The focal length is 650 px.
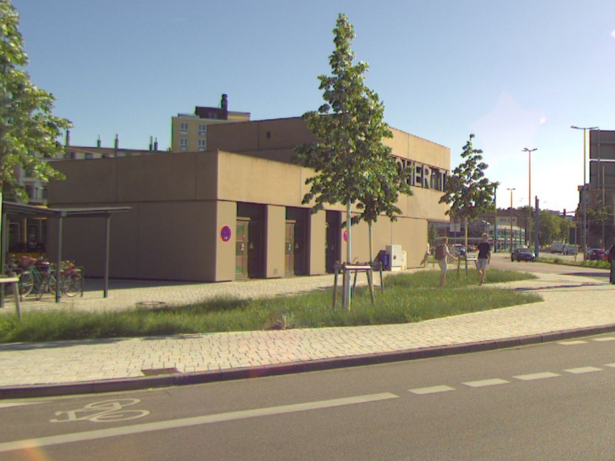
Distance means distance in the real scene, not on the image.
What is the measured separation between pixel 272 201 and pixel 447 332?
1777 centimetres

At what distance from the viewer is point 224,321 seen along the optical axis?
1205 centimetres

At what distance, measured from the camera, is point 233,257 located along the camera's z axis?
25.4m

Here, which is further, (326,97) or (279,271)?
(279,271)

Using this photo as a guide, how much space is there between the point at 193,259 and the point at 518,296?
1257 cm

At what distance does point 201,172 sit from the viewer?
24.5 meters

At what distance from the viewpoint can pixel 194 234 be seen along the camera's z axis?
24.6 meters

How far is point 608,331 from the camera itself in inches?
391

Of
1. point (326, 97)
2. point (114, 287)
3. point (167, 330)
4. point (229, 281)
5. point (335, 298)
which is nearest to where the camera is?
point (167, 330)

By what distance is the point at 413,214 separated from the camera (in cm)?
3771

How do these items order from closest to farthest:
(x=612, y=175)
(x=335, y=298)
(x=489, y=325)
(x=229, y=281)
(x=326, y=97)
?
(x=489, y=325)
(x=326, y=97)
(x=335, y=298)
(x=229, y=281)
(x=612, y=175)

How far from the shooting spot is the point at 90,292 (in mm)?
20086

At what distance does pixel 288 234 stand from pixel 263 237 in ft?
7.21

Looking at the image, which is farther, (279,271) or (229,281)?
(279,271)

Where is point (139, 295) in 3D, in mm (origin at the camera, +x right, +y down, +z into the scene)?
(-4576, 1744, 19375)

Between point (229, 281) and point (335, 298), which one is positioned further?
point (229, 281)

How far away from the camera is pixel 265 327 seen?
11145mm

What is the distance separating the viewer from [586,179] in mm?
24829

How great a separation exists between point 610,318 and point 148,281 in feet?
53.0

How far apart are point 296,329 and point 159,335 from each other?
6.85 ft

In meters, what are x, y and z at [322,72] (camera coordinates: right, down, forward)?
(0.35, -3.22, 13.90)

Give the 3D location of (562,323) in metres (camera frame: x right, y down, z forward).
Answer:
(4.19, 1.49, 10.21)

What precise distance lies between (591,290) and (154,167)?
53.6 ft
